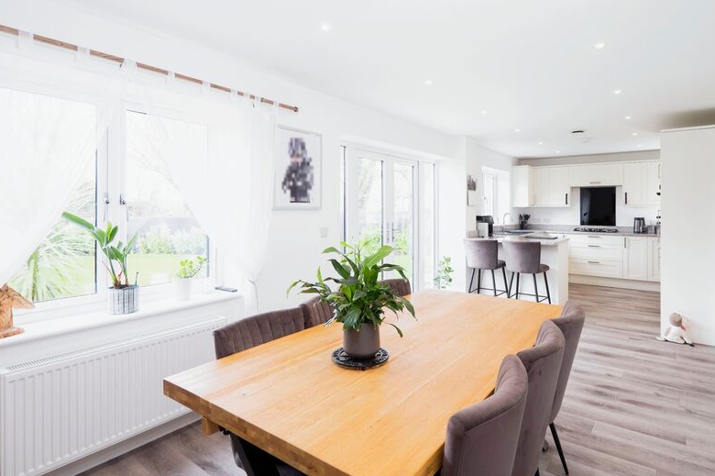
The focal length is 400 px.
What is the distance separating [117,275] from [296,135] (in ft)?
5.45

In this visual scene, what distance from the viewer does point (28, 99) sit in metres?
2.01

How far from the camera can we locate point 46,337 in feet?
6.93

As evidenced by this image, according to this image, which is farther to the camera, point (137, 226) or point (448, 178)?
point (448, 178)

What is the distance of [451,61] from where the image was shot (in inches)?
111

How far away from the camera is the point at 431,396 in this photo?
4.39 feet

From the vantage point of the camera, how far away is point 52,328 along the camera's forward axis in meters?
2.16

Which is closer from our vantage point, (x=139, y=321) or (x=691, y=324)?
(x=139, y=321)

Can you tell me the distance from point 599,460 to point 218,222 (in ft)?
8.82

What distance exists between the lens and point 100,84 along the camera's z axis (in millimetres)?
2325

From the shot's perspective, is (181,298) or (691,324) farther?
(691,324)

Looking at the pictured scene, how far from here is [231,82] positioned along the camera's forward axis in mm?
2896

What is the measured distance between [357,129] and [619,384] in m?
3.16

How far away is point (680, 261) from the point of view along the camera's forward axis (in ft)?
13.2

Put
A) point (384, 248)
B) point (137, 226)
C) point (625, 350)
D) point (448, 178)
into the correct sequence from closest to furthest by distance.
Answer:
point (384, 248), point (137, 226), point (625, 350), point (448, 178)

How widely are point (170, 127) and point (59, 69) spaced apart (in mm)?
603

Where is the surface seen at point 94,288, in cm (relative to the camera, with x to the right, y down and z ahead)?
(-153, 29, 249)

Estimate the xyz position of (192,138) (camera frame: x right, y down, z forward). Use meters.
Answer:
(-1.07, -0.65, 2.68)

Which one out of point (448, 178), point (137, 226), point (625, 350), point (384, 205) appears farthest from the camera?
point (448, 178)

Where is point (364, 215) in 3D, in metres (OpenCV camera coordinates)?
(0.09, -0.26, 4.58)

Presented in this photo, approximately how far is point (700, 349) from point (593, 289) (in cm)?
307

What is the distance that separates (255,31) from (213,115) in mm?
681

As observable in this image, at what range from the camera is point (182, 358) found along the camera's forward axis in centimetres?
259
